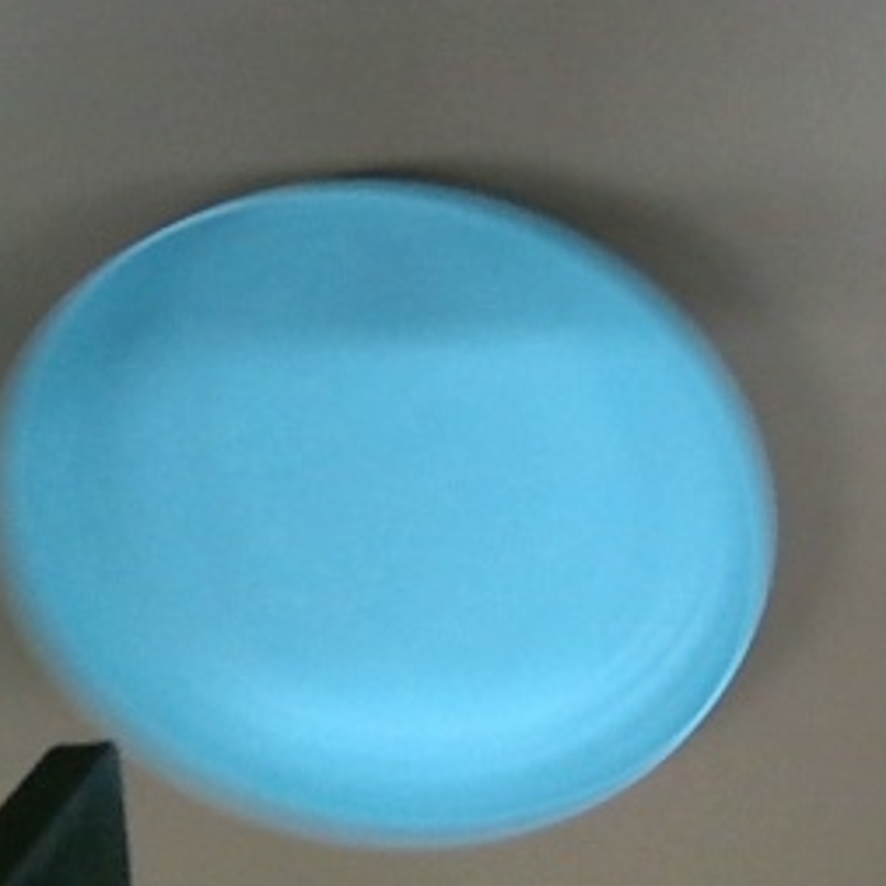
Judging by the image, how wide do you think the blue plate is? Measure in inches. Approximately 8.3 in
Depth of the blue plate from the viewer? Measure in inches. Approximately 14.8 in
